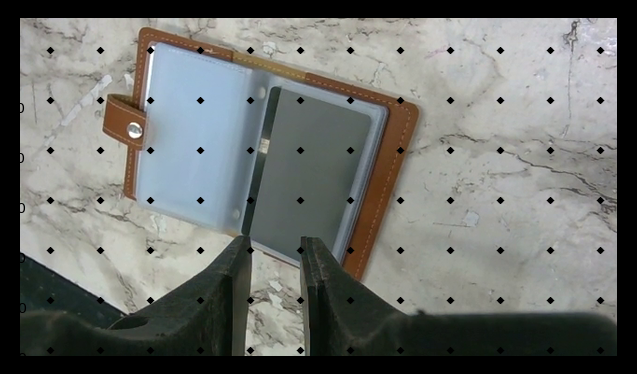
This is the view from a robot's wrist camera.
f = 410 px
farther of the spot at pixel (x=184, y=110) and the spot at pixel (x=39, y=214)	the spot at pixel (x=39, y=214)
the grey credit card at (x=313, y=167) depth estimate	20.2 cm
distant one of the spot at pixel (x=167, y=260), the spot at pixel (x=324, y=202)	the spot at pixel (x=167, y=260)
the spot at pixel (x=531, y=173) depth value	17.8 cm
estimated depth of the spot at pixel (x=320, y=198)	20.5 cm
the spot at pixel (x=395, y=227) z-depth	20.6 cm
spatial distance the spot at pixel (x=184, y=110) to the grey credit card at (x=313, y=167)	7.8 cm
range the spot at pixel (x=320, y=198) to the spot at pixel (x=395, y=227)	4.0 cm
